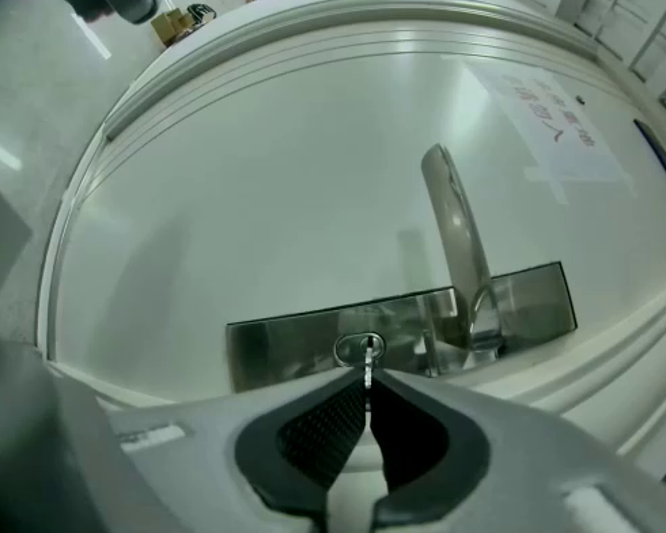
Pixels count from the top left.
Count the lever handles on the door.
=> There is one lever handle on the door.
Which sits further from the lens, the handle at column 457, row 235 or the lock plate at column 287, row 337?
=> Looks like the lock plate.
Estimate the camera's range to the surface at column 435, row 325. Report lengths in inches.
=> Roughly 5.5 inches.
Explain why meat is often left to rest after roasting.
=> Resting helps the meat keep more of its juices when it is cut.
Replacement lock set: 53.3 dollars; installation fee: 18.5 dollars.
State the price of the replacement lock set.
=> 53.3 dollars
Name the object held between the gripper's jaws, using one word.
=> Key
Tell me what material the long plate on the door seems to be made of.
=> It seems to be made of shiny metal.
